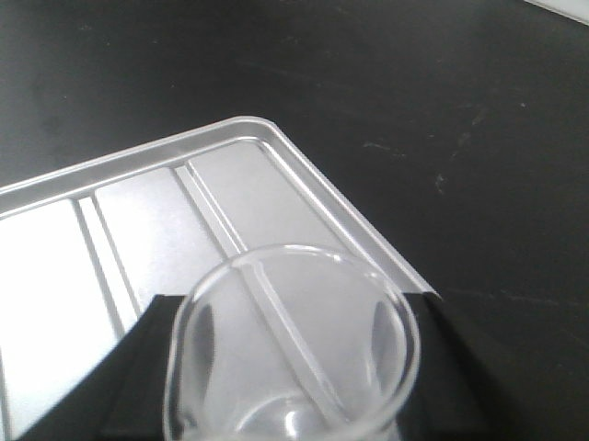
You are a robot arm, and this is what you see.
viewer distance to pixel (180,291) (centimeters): 18.0
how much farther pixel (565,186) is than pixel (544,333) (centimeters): 6.5
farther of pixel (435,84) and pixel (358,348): pixel (435,84)
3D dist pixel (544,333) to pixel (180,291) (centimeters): 14.1
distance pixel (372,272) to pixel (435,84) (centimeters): 18.1
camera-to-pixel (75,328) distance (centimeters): 16.1
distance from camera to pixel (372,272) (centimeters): 18.2
